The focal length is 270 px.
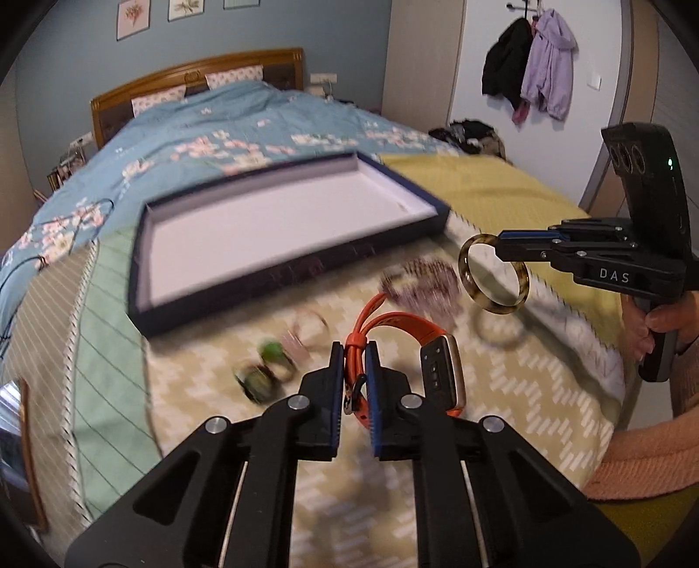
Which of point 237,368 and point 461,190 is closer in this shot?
point 237,368

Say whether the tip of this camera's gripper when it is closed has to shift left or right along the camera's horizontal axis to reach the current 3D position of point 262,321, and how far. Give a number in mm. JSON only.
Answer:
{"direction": "left", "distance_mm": 63}

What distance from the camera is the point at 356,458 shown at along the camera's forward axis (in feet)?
0.396

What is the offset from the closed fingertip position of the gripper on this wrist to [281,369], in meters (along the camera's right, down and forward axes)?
(-0.043, 0.019, 0.025)

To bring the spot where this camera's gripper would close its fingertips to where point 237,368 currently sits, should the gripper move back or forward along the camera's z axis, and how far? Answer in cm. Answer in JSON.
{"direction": "forward", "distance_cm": 2.2}

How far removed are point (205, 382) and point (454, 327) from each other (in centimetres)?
17.6

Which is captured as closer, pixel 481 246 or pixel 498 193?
pixel 481 246

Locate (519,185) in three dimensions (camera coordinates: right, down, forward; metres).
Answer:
(0.309, -0.179, 0.406)

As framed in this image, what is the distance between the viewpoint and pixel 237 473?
0.054 m

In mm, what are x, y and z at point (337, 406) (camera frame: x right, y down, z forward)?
(-5, 38, 75)

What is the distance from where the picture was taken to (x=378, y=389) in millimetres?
83

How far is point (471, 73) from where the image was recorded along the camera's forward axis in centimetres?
136.2

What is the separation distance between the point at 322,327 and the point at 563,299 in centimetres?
23.8

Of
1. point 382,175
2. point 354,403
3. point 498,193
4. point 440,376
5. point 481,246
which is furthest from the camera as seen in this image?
point 498,193

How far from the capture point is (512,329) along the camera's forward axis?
0.187 meters

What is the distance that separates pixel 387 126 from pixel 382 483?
116.2 cm

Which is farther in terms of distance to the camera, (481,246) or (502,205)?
(502,205)

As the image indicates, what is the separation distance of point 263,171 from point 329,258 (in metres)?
0.185

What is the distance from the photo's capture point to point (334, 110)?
1.143 metres

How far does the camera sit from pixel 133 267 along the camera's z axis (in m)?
0.167

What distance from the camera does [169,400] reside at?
127 millimetres

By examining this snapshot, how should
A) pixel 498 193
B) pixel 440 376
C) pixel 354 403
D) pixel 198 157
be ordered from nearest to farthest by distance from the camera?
1. pixel 354 403
2. pixel 440 376
3. pixel 498 193
4. pixel 198 157

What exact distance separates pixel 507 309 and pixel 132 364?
10.55 inches

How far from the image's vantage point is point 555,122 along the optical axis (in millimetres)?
1030

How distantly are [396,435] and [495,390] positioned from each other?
0.124 metres

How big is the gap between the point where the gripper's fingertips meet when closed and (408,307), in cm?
8.1

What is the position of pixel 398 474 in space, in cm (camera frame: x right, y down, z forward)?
(2.4, 10.2, 11.4)
